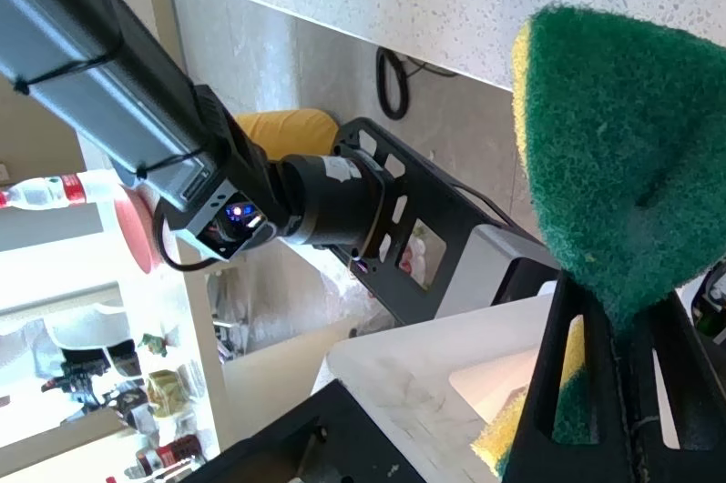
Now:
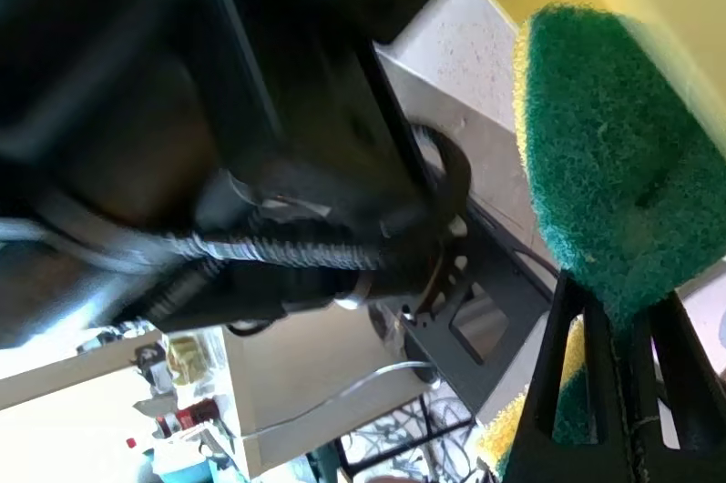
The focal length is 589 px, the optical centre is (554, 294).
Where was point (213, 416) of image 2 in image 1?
[195, 452]
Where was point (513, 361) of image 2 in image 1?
[451, 284]
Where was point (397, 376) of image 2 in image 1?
hidden
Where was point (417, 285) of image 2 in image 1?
[362, 223]
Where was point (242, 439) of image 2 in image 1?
hidden
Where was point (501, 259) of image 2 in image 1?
[440, 194]
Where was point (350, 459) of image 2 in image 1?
out of view
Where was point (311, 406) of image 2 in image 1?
hidden
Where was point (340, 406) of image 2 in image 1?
hidden
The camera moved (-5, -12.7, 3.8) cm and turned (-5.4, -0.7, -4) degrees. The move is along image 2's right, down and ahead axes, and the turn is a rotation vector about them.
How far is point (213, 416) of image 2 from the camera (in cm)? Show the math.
Match in image 1: (195, 452)
Lens distortion: small
Corrected for the turn = (195, 452) rotated by (5.4, 0.7, 4) degrees = (203, 369)
Disparity in y = 369 - 416 = -47 px
Pixels from centre = 369 - 294 = 75 px
Depth = (focal length × move down - pixels from centre × move ahead) / disparity = (589 × (-12.7) - 75 × 3.8) / (-47) = (-7480.3 - 285) / (-47) = -7765.3 / (-47) = 165.2 cm
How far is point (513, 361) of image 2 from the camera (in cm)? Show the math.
Match in image 1: (451, 284)
Lens distortion: small
Corrected for the turn = (451, 284) rotated by (5.4, 0.7, 4) degrees = (461, 221)
Disparity in y = 221 - 361 = -140 px
Pixels from centre = 221 - 294 = -73 px
Depth = (focal length × move down - pixels from centre × move ahead) / disparity = (589 × (-12.7) - (-73) × 3.8) / (-140) = (-7480.3 - (-277.4)) / (-140) = -7202.9 / (-140) = 51.4 cm
